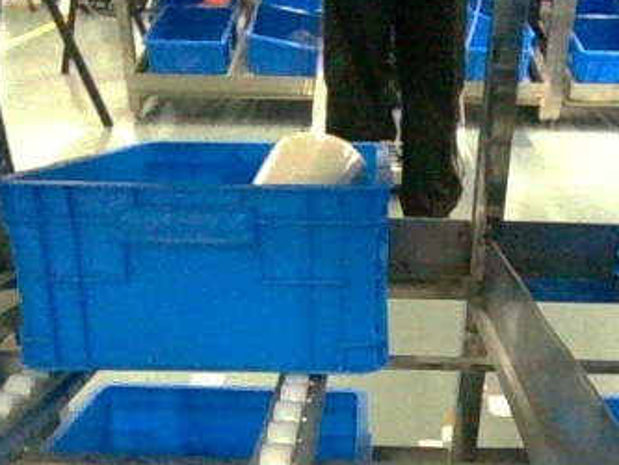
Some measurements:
Prompt: Tell me which of the point at x=307, y=365 and the point at x=181, y=411 sits nearer to the lens.
Response: point at x=307, y=365

Prompt: Which is closest to the camera between the point at x=75, y=185 and the point at x=487, y=179?
Response: point at x=75, y=185

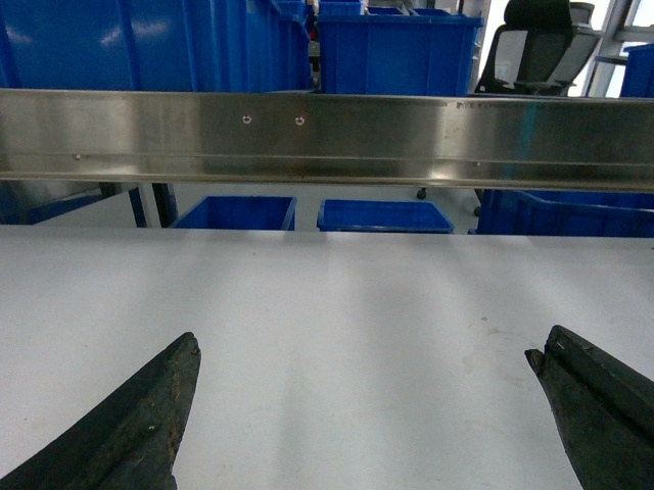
Prompt: Tell me which of the point at x=292, y=47 and the point at x=12, y=287 sits nearer to the lens.
Response: point at x=12, y=287

Prompt: Which is closest to the camera between the point at x=5, y=398 and the point at x=613, y=430?
Response: point at x=613, y=430

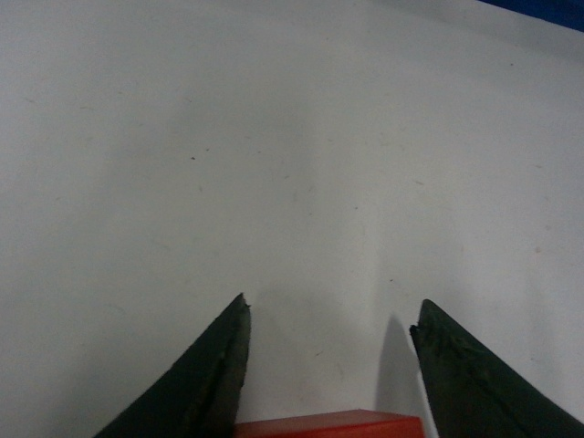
Prompt: Tell me which of the point at x=122, y=296 and the point at x=443, y=49 sits nearer to the lens.
Response: point at x=122, y=296

Prompt: Which is closest to the camera between the point at x=371, y=176 and the point at x=405, y=43?
Response: point at x=371, y=176

